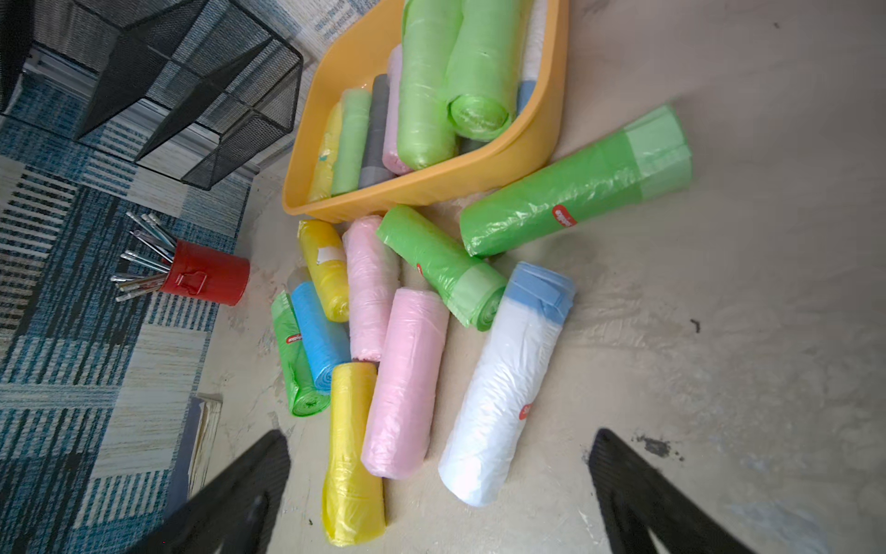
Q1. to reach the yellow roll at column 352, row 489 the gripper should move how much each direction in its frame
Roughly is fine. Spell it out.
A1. Left seven centimetres, down eighteen centimetres, forward nine centimetres

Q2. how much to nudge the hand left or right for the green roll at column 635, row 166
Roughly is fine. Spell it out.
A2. Right twelve centimetres

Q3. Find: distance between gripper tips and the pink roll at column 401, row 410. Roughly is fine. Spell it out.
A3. Sixteen centimetres

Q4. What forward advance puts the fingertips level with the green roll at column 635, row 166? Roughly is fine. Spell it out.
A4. Thirteen centimetres

